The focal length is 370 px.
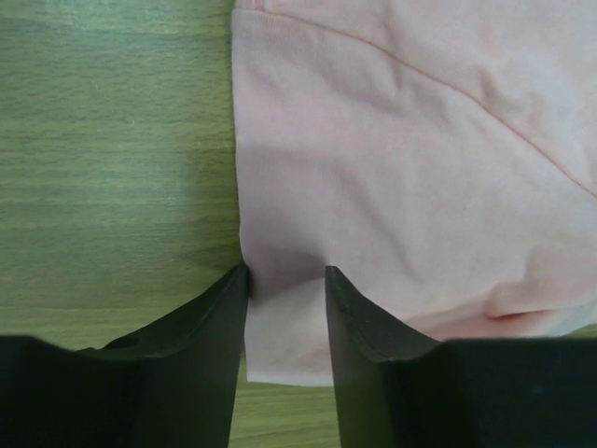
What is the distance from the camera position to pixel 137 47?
0.359 ft

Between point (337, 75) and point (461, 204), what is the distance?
0.074 metres

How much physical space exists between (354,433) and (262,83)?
0.102 metres

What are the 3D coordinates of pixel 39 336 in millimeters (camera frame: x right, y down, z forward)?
(-110, 46, 152)

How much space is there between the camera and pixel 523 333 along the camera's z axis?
0.558 feet

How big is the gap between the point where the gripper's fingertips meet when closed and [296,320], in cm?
2.9

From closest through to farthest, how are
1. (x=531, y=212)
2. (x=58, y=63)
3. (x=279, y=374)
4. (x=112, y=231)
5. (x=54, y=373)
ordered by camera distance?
(x=54, y=373)
(x=58, y=63)
(x=112, y=231)
(x=531, y=212)
(x=279, y=374)

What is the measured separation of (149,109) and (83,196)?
40mm

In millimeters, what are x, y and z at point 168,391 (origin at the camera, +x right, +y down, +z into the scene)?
(-22, 27, 61)

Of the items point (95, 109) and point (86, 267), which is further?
point (86, 267)

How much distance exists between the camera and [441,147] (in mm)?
137

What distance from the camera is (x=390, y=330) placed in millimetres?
82

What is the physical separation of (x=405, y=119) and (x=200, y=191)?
3.09 inches

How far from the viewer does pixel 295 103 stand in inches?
4.84

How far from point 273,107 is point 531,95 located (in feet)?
0.309

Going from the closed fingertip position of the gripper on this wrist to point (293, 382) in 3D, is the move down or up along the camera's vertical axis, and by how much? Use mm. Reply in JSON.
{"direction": "down", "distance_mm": 57}

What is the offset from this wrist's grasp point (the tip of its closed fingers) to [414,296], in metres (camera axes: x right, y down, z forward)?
(0.059, 0.013, 0.020)

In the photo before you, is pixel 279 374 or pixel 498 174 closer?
pixel 498 174

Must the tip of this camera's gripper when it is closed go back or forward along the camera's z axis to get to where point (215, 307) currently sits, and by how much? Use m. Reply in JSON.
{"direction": "back", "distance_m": 0.051}

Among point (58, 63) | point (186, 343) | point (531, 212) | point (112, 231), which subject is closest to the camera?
point (186, 343)

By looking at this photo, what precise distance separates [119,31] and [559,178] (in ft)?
0.561

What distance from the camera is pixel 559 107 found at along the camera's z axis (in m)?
0.136

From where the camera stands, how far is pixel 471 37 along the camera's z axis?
120mm

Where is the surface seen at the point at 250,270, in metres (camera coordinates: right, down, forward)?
(-0.021, 0.017, 0.151)

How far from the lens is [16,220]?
0.422 ft

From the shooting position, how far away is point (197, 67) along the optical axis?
0.115 metres

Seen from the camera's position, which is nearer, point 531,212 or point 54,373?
point 54,373
